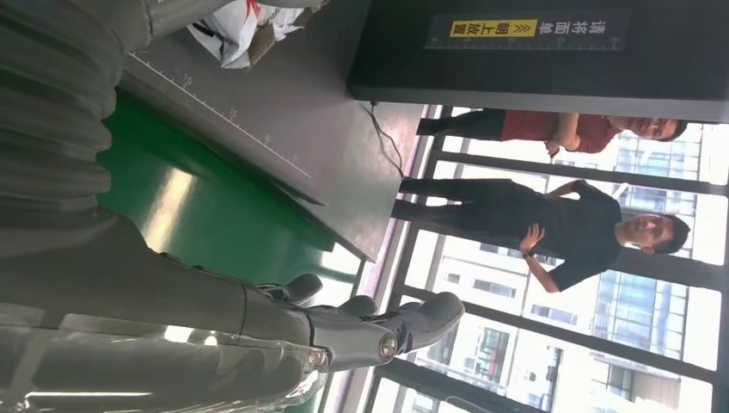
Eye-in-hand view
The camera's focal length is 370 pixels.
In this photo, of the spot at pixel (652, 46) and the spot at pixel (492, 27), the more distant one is the spot at pixel (492, 27).
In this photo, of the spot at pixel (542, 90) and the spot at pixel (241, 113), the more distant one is the spot at pixel (542, 90).
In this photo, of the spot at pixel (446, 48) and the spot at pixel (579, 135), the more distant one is the spot at pixel (579, 135).
